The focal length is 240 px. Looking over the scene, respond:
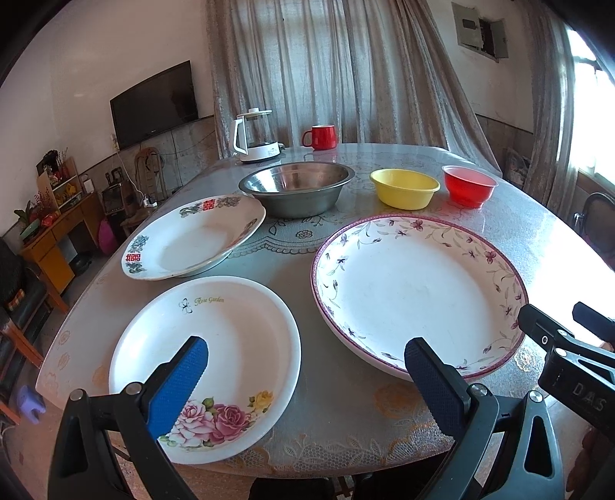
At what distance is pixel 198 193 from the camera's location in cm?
50.8

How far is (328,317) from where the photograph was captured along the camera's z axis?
0.495 feet

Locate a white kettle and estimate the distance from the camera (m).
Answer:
[252,137], 0.655 m

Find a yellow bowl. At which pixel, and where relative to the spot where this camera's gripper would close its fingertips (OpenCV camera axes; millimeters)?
[404, 189], offset (137, -145, 164)

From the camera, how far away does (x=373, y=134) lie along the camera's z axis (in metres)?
1.680

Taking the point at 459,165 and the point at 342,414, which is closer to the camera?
the point at 342,414

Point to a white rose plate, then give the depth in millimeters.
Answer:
(231,346), 165 millimeters

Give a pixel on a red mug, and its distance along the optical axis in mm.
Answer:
(321, 137), 715 mm

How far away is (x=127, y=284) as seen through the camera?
252mm

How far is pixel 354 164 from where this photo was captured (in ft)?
1.839

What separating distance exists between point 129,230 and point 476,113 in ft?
11.857

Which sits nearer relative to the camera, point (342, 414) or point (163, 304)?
point (342, 414)

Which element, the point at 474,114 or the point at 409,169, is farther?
the point at 474,114

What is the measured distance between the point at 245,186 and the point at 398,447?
0.353 metres

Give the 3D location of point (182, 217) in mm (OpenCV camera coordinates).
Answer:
(-190, -78, 323)

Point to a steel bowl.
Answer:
(298, 189)

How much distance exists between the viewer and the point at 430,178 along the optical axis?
13.31 inches

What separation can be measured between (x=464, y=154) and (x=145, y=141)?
9.435 feet

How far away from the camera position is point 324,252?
217 mm

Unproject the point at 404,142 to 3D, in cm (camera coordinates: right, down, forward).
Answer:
(80.4, -101.9, 158.6)

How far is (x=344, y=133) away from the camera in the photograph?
1.712m

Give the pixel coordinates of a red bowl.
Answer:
[469,185]

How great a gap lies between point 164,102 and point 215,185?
74.55 inches
